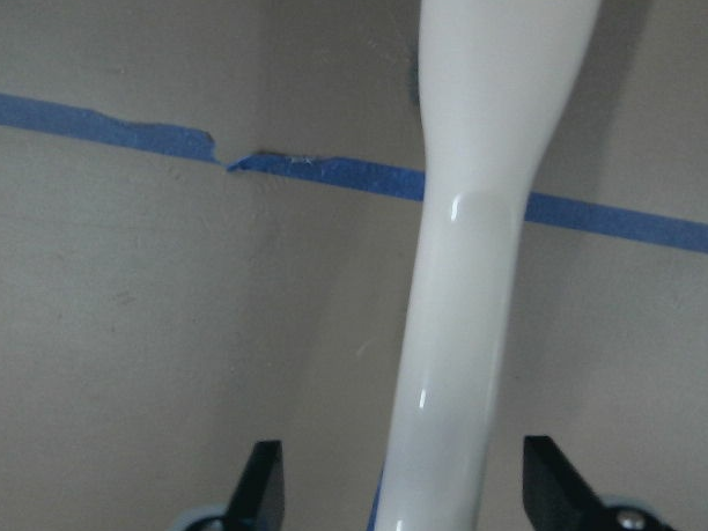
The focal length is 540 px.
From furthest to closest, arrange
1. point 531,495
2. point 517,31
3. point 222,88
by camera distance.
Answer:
point 222,88 → point 531,495 → point 517,31

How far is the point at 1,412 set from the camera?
0.699 feet

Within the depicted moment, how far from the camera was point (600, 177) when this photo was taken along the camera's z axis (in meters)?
0.176

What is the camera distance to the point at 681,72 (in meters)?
0.164

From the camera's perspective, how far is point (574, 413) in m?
0.208

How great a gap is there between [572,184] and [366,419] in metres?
0.115

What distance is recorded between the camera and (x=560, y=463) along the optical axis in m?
0.132

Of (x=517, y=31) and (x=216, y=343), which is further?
(x=216, y=343)

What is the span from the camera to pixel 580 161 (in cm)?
17.4

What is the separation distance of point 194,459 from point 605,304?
0.559 ft

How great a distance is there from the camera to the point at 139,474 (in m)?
0.222

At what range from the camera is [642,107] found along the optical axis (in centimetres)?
16.8

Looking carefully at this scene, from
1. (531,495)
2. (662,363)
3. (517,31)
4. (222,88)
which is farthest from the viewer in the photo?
(662,363)

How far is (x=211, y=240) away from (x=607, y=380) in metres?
0.156

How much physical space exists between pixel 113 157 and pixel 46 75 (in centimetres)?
3.1

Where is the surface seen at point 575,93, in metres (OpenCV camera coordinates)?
(0.069, -0.054, 0.167)

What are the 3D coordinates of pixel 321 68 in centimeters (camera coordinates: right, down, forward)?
(-1.0, -6.1, 16.7)

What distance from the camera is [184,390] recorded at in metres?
0.208

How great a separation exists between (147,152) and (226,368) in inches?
3.27

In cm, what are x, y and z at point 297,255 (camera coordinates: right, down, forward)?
(-2.0, -0.4, 18.8)

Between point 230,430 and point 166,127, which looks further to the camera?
point 230,430

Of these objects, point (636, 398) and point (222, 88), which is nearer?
point (222, 88)
